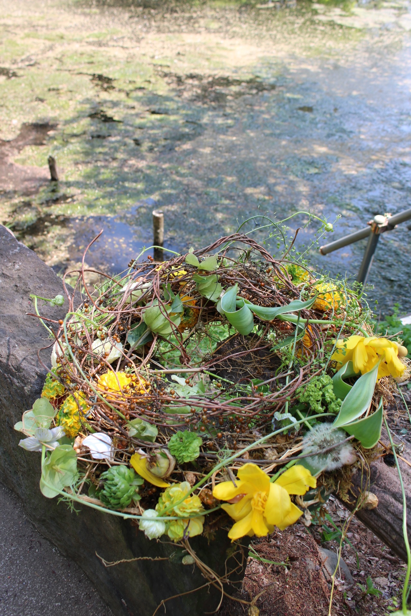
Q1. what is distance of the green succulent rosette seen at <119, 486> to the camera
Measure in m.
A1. 0.662 m

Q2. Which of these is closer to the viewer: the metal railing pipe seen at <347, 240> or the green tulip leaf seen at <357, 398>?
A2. the green tulip leaf

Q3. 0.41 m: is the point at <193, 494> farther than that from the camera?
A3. yes

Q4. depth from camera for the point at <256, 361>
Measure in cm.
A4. 86.3 cm

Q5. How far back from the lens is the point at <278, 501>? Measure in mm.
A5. 599 mm

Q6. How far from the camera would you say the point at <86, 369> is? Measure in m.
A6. 0.800 m

